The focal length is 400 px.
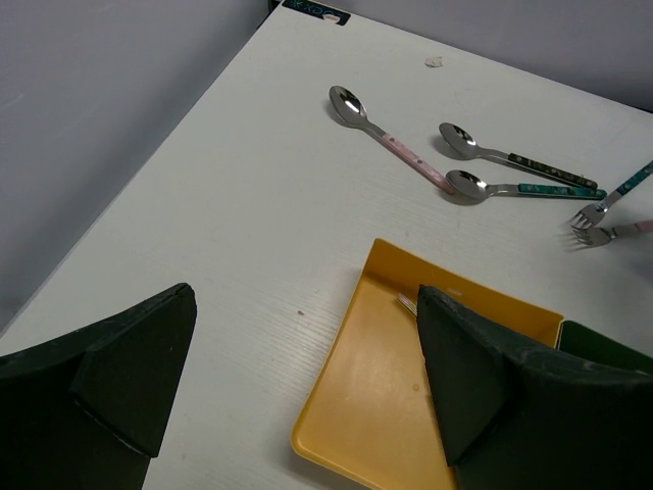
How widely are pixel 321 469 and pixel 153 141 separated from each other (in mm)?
444

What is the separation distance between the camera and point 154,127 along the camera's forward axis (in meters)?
0.527

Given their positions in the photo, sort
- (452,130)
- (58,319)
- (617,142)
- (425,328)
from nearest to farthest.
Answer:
(425,328) < (58,319) < (452,130) < (617,142)

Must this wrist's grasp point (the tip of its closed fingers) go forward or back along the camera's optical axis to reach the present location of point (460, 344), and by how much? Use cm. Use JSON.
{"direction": "back", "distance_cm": 4.8}

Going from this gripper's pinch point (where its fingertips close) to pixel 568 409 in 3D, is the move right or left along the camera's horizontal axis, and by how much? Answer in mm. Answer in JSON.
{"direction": "right", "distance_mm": 42}

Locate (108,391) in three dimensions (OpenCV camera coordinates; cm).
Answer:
(-4.8, 3.2, 9.0)

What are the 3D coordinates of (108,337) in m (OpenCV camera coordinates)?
(-0.049, 0.021, 0.093)

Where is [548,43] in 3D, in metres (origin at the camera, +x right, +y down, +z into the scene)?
(0.330, -0.295, 0.568)

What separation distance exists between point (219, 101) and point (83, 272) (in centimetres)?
27.8

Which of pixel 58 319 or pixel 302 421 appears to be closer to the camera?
pixel 302 421

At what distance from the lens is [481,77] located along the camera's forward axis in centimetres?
59.0

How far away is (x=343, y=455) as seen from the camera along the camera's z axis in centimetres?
35.1

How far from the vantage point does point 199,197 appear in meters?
0.467

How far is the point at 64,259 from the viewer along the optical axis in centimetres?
42.6

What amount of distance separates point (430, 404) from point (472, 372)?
0.312 m

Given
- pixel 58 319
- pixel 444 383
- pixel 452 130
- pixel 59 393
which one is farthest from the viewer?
pixel 452 130

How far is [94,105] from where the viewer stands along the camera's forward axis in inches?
16.61

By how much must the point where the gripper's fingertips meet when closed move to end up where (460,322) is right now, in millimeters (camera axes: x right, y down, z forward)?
(42, 2, -46)

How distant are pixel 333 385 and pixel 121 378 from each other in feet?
0.998

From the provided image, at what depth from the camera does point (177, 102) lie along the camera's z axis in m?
0.550

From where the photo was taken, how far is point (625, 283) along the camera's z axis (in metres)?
0.446

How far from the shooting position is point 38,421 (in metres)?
0.068

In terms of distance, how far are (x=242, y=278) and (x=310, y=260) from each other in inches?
2.97

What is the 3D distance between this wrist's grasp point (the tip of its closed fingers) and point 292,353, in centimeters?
25.7

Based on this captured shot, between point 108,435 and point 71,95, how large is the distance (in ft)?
1.344

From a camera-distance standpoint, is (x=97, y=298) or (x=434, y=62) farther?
(x=434, y=62)
